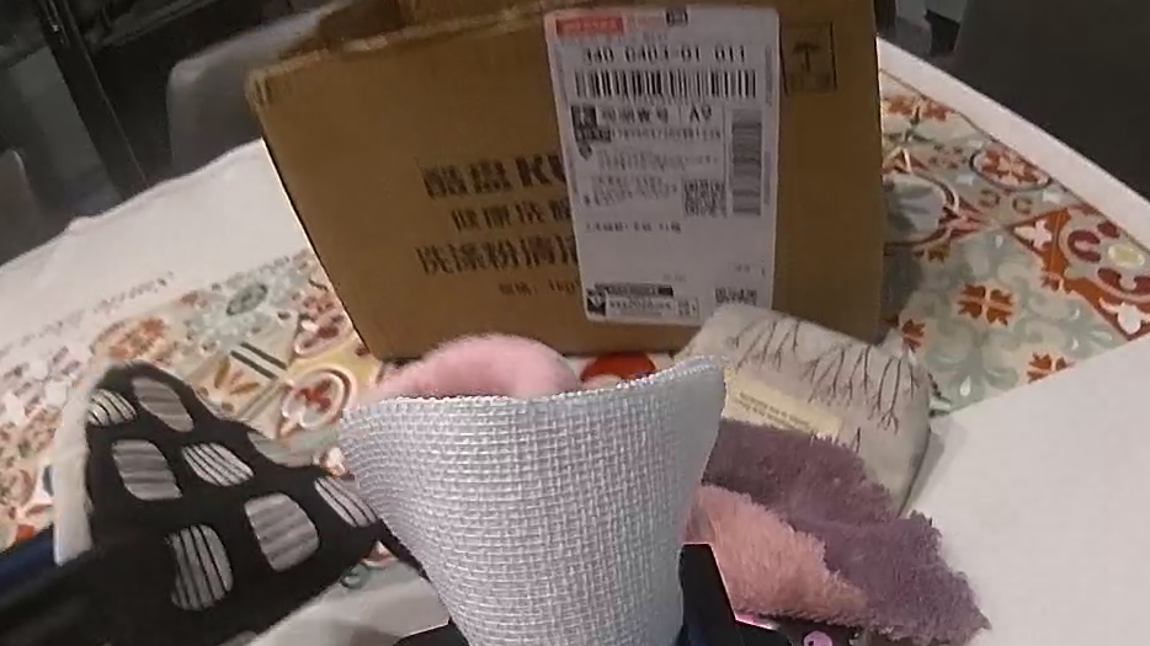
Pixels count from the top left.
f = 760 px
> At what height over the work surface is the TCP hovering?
3.6 in
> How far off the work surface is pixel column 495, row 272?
1.9 in
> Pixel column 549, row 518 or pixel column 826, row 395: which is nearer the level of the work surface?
pixel column 826, row 395
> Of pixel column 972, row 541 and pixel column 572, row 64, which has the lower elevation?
pixel column 972, row 541
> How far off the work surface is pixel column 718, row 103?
4.3 in
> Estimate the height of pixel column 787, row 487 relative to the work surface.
1.1 in
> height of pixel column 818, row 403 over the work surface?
0.7 in
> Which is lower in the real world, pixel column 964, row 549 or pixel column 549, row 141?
pixel column 964, row 549
